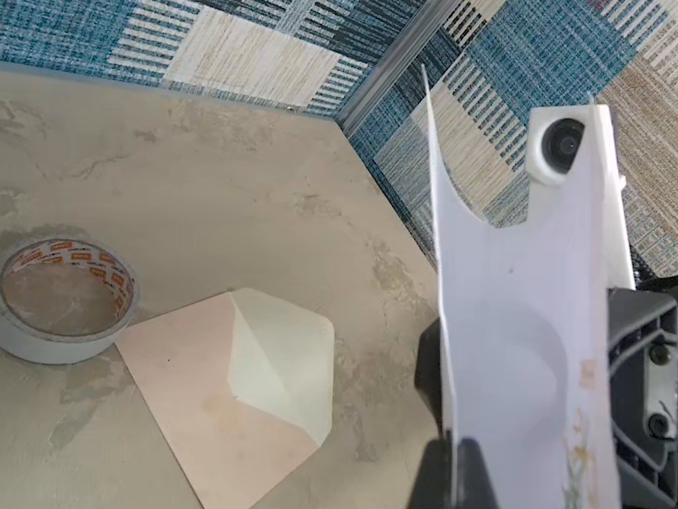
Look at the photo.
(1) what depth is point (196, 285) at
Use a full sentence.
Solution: The camera is separated from point (196, 285) by 0.519 m.
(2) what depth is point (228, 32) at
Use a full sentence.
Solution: The camera is separated from point (228, 32) by 0.678 m.
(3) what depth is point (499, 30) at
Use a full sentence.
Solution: The camera is separated from point (499, 30) by 0.749 m.
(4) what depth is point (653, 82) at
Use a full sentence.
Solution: The camera is separated from point (653, 82) by 0.605 m.
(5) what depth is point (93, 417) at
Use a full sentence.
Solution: The camera is separated from point (93, 417) by 0.406 m.
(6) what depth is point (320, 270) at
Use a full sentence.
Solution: The camera is separated from point (320, 270) by 0.637 m.
